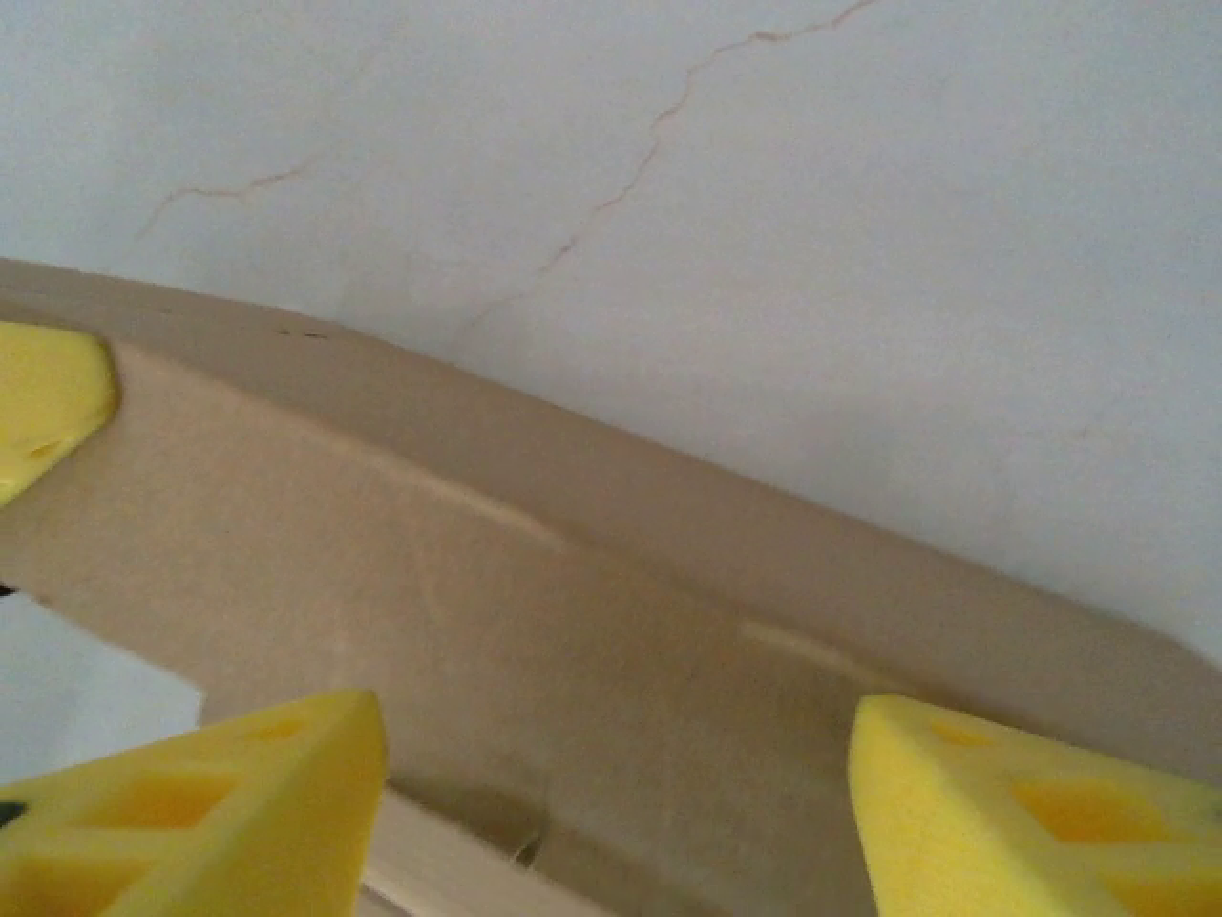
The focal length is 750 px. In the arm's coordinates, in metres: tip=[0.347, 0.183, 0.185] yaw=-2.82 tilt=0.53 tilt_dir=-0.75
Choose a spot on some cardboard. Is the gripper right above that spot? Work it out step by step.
Cardboard: at (621, 644)
Going straight down, the gripper lands at: (632, 707)
Error right in the image ≈ -0.002 m
Error up in the image ≈ 0.009 m
Image right, in the arm's axes = (cos(yaw), sin(yaw)) = (cos(-2.82), sin(-2.82)) = (-0.949, -0.316)
Image up, in the arm's axes = (-sin(yaw), cos(yaw)) = (0.316, -0.949)
Move = error right × image right + error up × image up = -0.002 × (-0.949, -0.316) + 0.009 × (0.316, -0.949) = (0.005, -0.008) m
Target = tip + move = (0.347, 0.183) + (0.005, -0.008) = (0.352, 0.175) m
Length of the move = √(0.005² + (-0.008)²) = 0.009 m
Lined up (within 0.02 m)? 0.009 < 0.02, so yes
